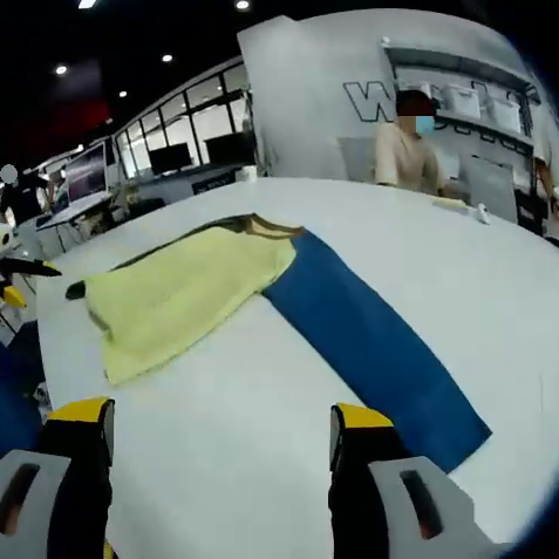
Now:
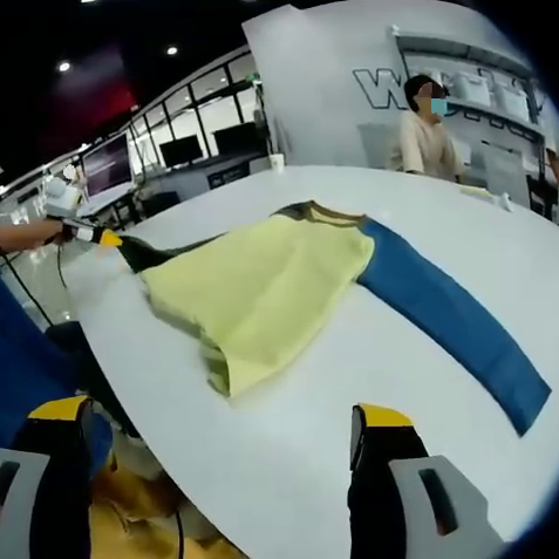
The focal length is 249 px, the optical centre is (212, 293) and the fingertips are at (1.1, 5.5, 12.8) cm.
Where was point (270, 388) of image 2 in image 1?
[144, 382]
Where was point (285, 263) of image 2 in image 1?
[201, 273]
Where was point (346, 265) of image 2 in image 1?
[255, 277]
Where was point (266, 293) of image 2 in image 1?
[171, 301]
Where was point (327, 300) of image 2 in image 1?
[220, 309]
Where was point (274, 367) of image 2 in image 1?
[147, 364]
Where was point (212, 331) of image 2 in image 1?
[116, 332]
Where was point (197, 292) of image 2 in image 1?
[118, 298]
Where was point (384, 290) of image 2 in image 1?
[284, 302]
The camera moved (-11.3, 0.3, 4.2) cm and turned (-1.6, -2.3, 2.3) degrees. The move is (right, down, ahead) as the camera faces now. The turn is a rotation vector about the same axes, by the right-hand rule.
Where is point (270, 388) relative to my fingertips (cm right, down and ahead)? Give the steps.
In image 1: (144, 382)
Lens distortion: too large to triangulate
Depth by eye ≈ 21.3 cm
Right of the camera ≈ 5.3 cm
Down from the camera ≈ 8.7 cm
Offset = (right, down, depth) − fingertips = (5.3, 8.7, 21.3) − (1.1, 5.5, 12.8) = (4.2, 3.2, 8.5) cm
Would the fingertips close on that exact spot? no
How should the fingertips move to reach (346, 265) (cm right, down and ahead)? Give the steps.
In image 1: (255, 277)
Lens distortion: too large to triangulate
Depth by eye ≈ 30.4 cm
Right of the camera ≈ 18.3 cm
Down from the camera ≈ -3.8 cm
Offset = (right, down, depth) − fingertips = (18.3, -3.8, 30.4) − (1.1, 5.5, 12.8) = (17.2, -9.3, 17.6) cm
Would the fingertips close on that exact spot? no
